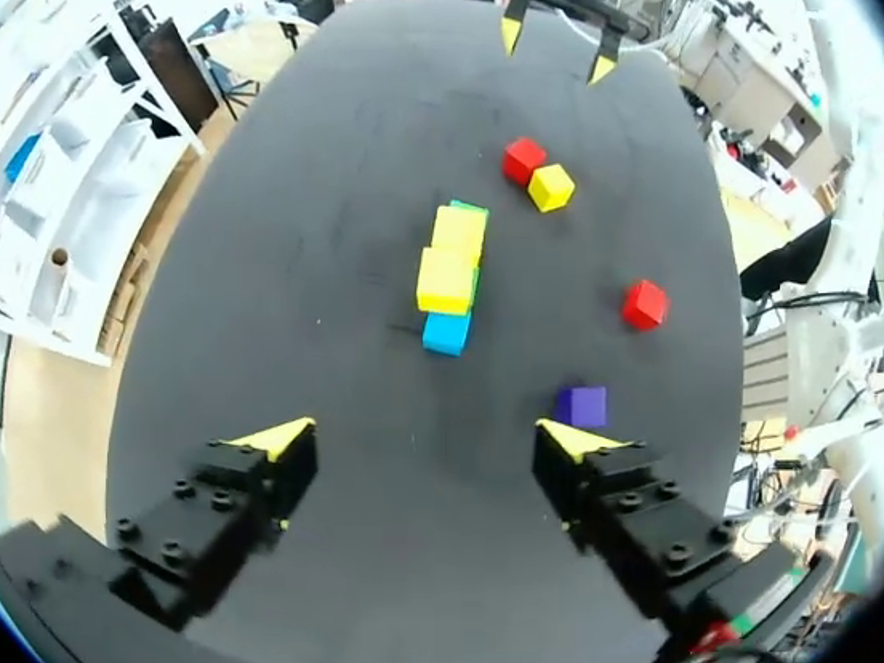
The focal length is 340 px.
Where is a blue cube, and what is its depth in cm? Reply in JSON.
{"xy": [446, 332], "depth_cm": 24.1}
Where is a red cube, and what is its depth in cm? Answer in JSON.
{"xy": [524, 156], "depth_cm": 29.4}
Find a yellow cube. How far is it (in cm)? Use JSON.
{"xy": [553, 188], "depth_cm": 28.0}
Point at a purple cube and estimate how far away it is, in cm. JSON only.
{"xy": [580, 405], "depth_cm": 22.1}
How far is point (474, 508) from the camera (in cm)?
22.5
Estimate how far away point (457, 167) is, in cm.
32.7
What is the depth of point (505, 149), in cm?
33.4
